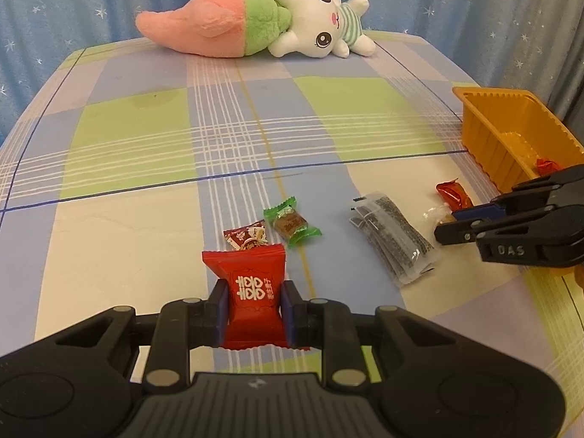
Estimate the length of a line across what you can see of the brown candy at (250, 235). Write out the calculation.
Physical size ≈ 3.2 cm
Edges: (226, 242), (265, 232)
Size in the image = √((265 - 226)² + (242 - 232)²) = 40 px
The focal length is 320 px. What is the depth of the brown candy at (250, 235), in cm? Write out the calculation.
Depth = focal length · physical size / size in the image = 320 · 3.2 / 40 = 25.6 cm
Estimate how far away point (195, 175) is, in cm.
30.4
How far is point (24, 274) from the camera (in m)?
0.23
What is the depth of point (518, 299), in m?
0.22
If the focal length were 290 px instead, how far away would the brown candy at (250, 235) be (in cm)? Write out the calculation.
Depth = focal length · physical size / size in the image = 290 · 3.2 / 40 = 23.2 cm
